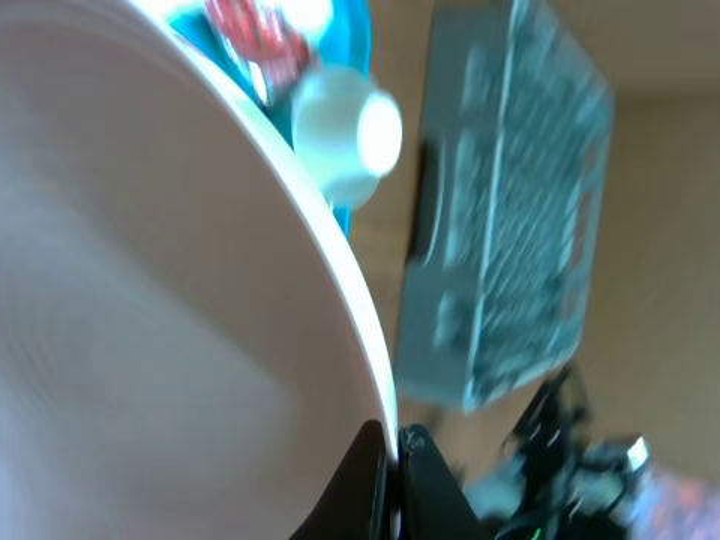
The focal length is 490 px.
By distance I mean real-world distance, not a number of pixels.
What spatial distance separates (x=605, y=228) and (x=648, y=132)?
0.21 meters

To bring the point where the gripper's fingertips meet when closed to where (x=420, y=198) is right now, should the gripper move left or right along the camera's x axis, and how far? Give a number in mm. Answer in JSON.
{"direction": "right", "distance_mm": 69}

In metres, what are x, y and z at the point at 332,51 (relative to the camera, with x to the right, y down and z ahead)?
(-0.025, -0.198, 0.446)

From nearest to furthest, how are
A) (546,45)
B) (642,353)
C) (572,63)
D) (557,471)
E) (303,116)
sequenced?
(303,116) → (557,471) → (546,45) → (572,63) → (642,353)

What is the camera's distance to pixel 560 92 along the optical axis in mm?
676

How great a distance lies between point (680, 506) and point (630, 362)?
11.62 inches

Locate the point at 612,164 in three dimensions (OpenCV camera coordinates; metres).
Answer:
(0.537, -0.225, 0.996)

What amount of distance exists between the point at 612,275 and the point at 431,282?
61.0 centimetres

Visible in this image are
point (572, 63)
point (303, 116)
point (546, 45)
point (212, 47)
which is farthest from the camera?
point (572, 63)

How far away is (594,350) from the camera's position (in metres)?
1.01

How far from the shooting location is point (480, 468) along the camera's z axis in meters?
0.86

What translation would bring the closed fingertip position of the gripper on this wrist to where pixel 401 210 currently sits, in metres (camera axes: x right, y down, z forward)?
(0.043, -0.103, 0.475)

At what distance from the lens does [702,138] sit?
89.0 centimetres

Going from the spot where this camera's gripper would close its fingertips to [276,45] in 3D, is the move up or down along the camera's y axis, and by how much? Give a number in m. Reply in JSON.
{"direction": "up", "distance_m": 0.196}

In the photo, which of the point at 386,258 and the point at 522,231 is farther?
the point at 522,231

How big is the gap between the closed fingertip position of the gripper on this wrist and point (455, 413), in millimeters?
697

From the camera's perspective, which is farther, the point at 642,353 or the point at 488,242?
the point at 642,353

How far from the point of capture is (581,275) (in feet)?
2.83

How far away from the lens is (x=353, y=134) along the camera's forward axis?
1.216 ft

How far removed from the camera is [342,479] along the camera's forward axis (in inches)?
2.70

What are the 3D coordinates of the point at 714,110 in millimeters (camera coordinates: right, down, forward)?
(678, -306, 877)

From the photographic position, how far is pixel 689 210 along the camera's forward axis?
0.91m

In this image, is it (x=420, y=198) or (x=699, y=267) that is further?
(x=699, y=267)

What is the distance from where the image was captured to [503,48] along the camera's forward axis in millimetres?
515

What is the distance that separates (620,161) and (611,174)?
32mm

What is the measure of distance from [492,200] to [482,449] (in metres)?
0.51

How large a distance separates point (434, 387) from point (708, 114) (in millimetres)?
788
